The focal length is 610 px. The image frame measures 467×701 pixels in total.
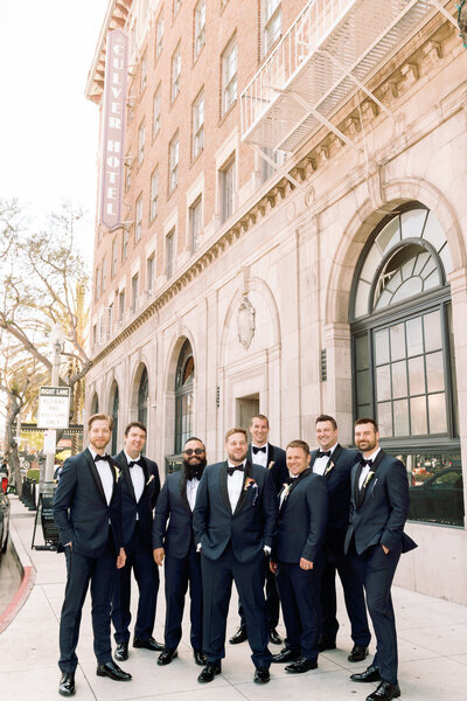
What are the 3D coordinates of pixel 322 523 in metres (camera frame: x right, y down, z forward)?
(0.79, 1.53, 5.41)

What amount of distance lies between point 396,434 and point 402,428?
0.17 metres

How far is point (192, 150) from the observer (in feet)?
68.1

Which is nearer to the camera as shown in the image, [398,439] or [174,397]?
[398,439]

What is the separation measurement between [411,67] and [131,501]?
7237 mm

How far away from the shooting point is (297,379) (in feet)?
39.3

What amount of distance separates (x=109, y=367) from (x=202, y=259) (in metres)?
14.6

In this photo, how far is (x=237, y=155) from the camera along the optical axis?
16188 millimetres

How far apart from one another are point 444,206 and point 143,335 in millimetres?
17635

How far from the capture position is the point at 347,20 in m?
8.59

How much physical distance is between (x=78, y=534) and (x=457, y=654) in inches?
142

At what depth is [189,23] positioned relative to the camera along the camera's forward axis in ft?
70.8

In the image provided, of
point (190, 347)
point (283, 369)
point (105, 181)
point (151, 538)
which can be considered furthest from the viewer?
point (105, 181)

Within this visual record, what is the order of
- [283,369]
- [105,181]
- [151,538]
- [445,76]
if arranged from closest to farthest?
[151,538]
[445,76]
[283,369]
[105,181]

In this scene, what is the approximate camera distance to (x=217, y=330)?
54.5 feet

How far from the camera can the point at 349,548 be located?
5441mm

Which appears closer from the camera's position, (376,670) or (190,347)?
(376,670)

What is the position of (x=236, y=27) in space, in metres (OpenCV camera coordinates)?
(0.08, -8.93, 16.98)

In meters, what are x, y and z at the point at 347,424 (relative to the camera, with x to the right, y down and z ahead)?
(1.98, 1.29, 10.68)

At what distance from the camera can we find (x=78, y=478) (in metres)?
5.34

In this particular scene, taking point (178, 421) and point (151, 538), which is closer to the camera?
point (151, 538)

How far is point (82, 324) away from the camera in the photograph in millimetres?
46219

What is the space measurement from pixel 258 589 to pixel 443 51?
24.3ft
